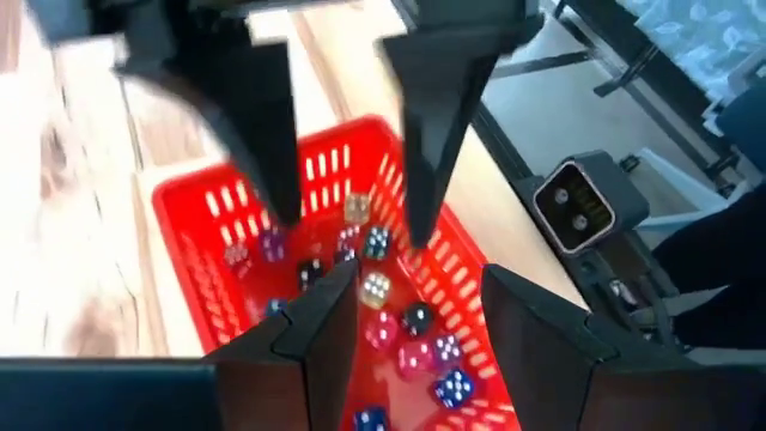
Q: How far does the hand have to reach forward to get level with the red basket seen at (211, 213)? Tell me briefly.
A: The red basket seen at (211, 213) is 0.076 m ahead.
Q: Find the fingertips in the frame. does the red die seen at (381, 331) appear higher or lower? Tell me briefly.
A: In the frame, the red die seen at (381, 331) appears lower than the fingertips.
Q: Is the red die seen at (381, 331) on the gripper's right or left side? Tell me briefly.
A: left
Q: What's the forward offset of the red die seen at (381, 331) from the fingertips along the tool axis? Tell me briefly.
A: About 0.067 m along the axis.
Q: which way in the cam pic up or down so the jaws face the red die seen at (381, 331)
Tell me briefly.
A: Down, as the camera sees it.
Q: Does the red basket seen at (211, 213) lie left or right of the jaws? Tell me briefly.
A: Left, no doubt.
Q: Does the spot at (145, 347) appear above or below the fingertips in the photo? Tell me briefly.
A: The spot at (145, 347) appears below the fingertips in the photo.
